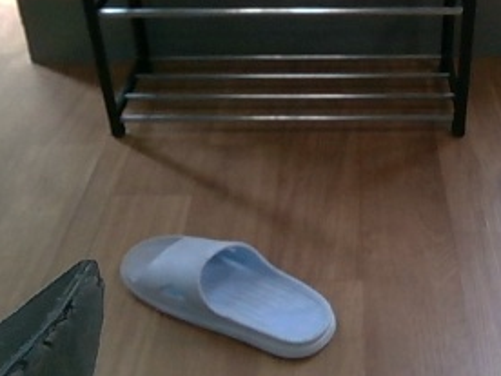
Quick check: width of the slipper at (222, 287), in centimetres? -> Approximately 9.2 centimeters.
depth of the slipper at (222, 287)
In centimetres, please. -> Approximately 76.4 centimeters.
